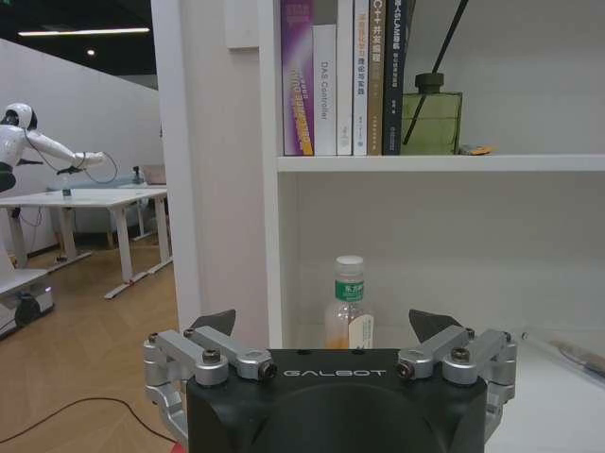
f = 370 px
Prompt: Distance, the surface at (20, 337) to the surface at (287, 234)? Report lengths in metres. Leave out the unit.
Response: 2.47

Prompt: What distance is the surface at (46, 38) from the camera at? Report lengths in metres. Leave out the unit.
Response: 5.55

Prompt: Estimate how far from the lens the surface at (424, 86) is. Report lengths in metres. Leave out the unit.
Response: 0.54

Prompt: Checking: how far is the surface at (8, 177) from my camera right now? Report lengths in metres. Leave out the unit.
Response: 2.26

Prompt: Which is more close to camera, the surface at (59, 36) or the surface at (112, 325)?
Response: surface at (112, 325)

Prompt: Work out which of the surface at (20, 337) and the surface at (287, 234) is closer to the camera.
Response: surface at (287, 234)

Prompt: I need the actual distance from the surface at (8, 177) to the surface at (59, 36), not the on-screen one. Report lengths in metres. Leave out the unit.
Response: 4.55

